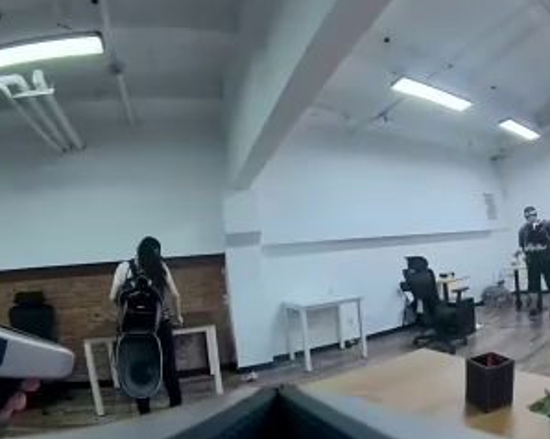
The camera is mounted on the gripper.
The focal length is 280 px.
Tell me which of point [135, 56] and point [338, 155] is more distant from the lens.
Answer: point [338, 155]
Tell me which of point [419, 216] and point [54, 181] is more distant from the lens.
Answer: point [419, 216]
Give the depth of point [139, 82] relative to the camera. (Unit: m)
Answer: 2.82 m
